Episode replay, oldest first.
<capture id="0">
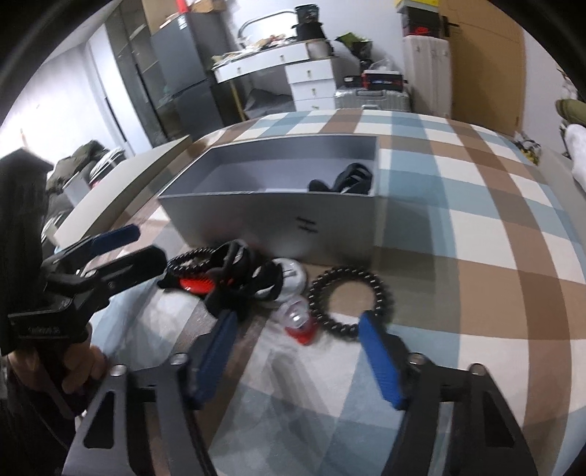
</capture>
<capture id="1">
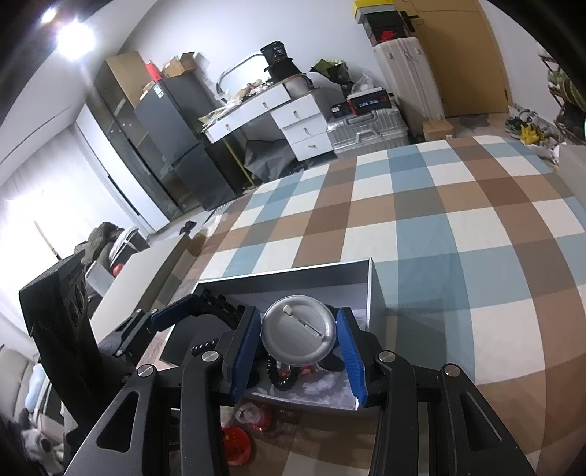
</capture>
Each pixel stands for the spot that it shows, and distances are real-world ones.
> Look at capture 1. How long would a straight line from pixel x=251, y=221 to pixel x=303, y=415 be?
14.2 in
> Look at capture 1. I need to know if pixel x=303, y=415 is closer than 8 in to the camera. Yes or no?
Yes
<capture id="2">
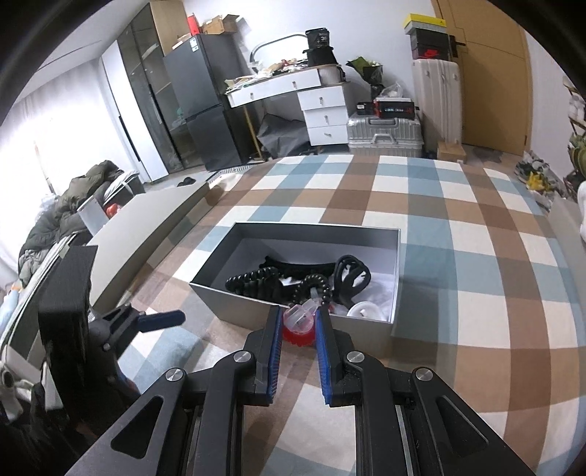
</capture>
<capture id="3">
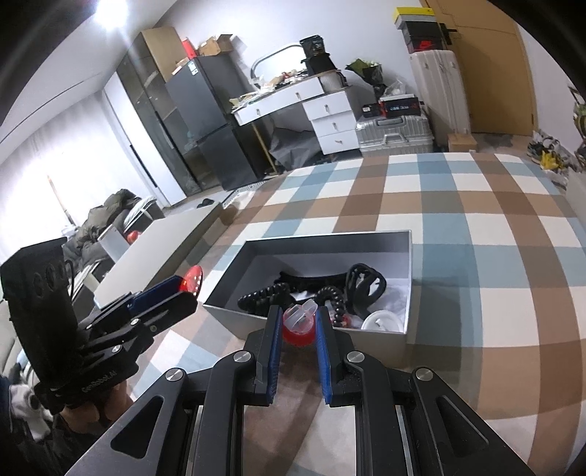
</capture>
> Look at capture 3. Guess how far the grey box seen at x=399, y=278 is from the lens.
8.5 in
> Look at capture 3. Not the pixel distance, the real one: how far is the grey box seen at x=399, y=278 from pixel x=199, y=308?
10.8 in
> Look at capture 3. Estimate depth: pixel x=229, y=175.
84.8 in
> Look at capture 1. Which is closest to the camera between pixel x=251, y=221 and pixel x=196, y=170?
Pixel x=251, y=221
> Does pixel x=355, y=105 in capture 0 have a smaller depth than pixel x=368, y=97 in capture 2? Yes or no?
Yes
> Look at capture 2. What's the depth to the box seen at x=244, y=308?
7.3 in
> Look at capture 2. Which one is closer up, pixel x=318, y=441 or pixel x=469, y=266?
Pixel x=318, y=441
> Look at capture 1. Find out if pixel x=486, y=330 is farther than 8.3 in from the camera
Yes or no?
No
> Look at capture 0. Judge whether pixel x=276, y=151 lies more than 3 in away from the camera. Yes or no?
Yes
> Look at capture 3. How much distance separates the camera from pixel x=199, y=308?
12.0 in
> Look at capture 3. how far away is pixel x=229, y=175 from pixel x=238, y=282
86.0 in
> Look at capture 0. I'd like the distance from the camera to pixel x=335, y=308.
5.7 in
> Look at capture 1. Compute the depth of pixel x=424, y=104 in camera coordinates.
41.2 in
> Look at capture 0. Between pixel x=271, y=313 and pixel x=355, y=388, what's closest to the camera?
Pixel x=355, y=388
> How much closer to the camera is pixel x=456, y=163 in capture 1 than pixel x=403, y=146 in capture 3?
34.6 in
